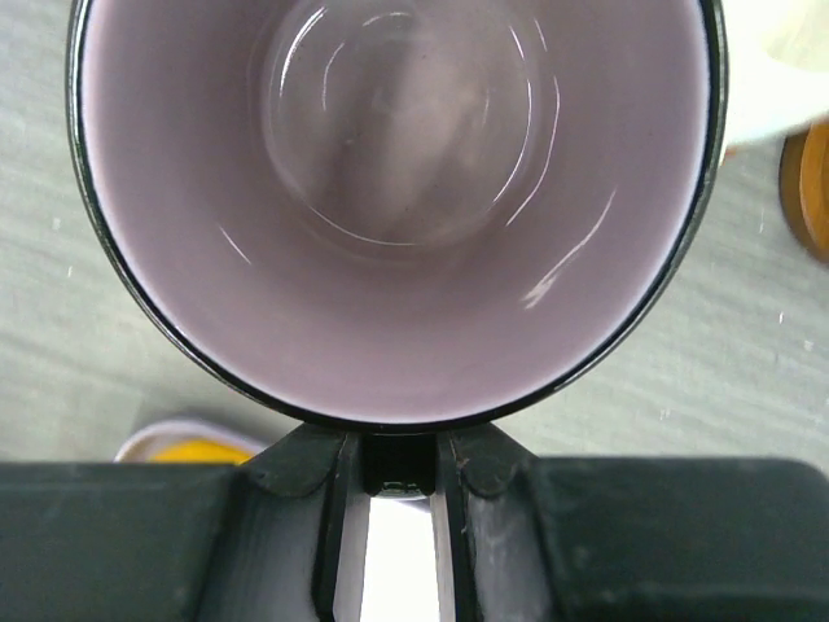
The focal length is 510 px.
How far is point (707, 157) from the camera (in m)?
0.084
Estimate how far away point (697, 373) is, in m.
0.253
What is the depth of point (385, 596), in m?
0.281
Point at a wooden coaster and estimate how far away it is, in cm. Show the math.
Pixel: (805, 165)
Endpoints: (804, 134), (804, 245)
Size in the image = 245 − 134 = 111 px
Actual size ≈ 4.9 cm
Depth = focal length × actual size / size in the image = 510 × 4.9 / 111 = 22.5 cm
